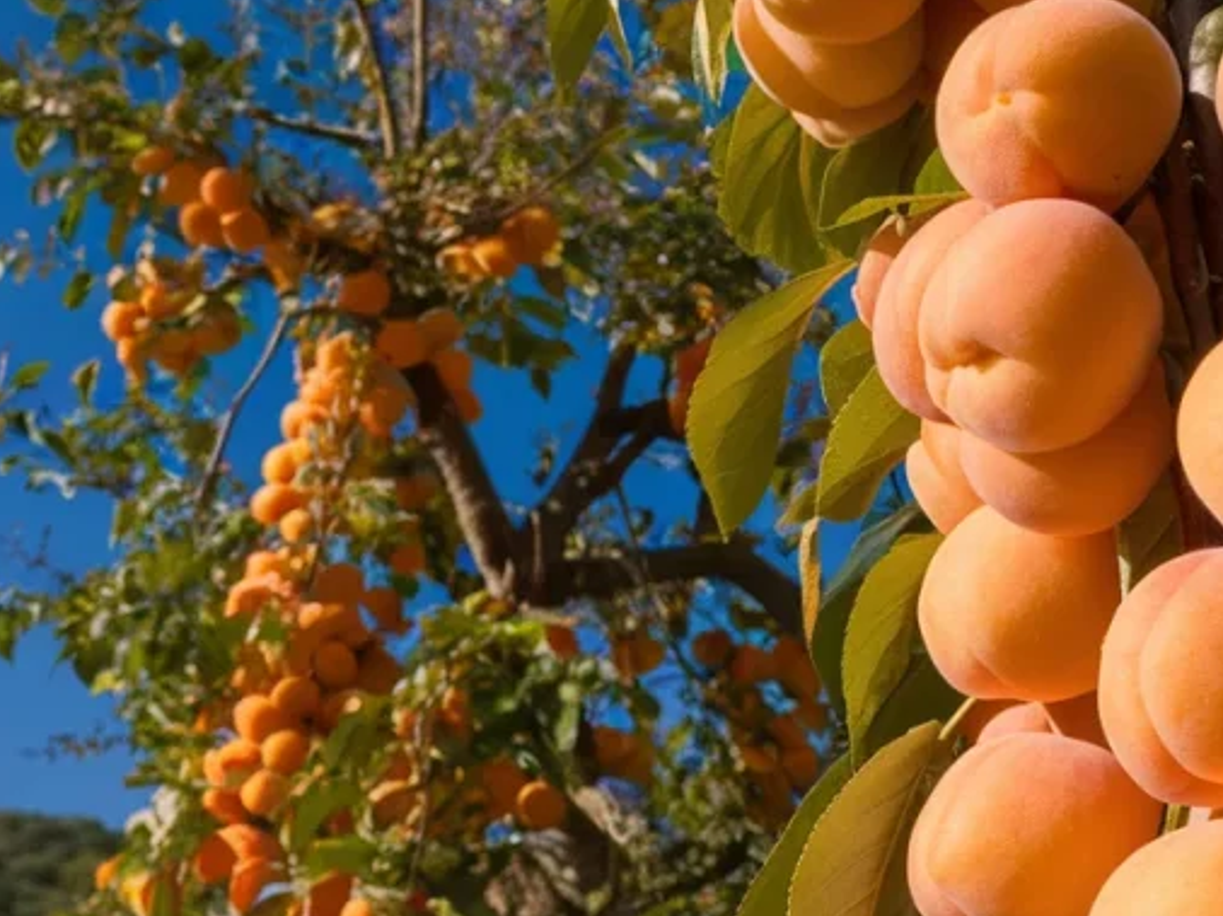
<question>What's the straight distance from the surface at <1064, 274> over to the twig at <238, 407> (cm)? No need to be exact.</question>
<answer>142cm</answer>
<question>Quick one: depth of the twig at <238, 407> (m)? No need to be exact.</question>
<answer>1.64m</answer>
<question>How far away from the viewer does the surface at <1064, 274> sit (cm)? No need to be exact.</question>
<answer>33cm</answer>
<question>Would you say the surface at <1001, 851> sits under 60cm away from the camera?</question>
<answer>yes</answer>
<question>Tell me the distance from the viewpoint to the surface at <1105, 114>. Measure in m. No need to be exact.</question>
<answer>0.35m</answer>
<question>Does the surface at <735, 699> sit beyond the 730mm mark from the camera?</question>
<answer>yes</answer>
